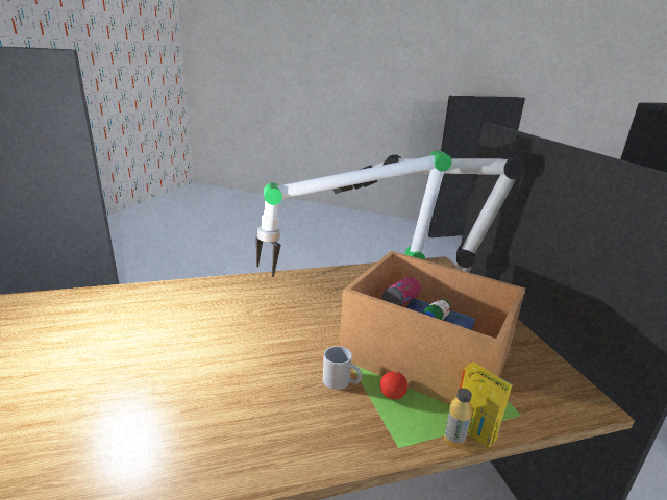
camera range to the mug near (339, 372) (cm): 109.1
real distance the bottle near (459, 419) to the jar near (401, 291) (cm): 36.3
point (598, 222) camera distance (cm): 120.6
range to the jar near (401, 291) (cm): 118.2
camera range to the bottle near (459, 419) (cm): 93.1
